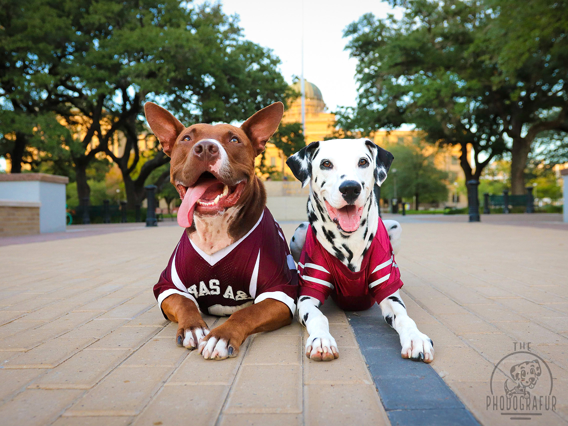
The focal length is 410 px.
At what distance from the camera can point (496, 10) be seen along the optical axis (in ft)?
54.3

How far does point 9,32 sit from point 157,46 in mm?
6463

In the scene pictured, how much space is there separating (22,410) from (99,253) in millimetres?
6468

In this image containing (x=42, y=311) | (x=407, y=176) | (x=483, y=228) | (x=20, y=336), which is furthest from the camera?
(x=407, y=176)

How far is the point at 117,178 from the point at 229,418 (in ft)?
176

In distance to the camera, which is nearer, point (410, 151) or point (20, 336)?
point (20, 336)

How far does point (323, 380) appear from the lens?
192 centimetres

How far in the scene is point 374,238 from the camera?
2.80m

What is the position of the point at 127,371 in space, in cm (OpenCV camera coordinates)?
(-79, 80, 204)

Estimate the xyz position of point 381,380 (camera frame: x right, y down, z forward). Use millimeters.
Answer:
(456, 784, 1892)

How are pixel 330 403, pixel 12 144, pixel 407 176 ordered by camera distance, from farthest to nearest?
pixel 407 176, pixel 12 144, pixel 330 403

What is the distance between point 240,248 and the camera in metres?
2.70

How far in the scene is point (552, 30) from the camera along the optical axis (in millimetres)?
13656

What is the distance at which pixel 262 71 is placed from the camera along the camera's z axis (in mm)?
24125

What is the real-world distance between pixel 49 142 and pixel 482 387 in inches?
805

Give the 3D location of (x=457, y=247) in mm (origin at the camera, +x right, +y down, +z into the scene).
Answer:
(3388, 665, 7898)

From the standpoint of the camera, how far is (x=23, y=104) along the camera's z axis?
20.2 m

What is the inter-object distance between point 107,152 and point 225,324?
24940 mm

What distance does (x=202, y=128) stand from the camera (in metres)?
2.84

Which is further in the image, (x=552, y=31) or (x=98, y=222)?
(x=98, y=222)

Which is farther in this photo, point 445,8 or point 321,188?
point 445,8

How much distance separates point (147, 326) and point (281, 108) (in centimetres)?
188

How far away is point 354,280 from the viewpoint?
110 inches
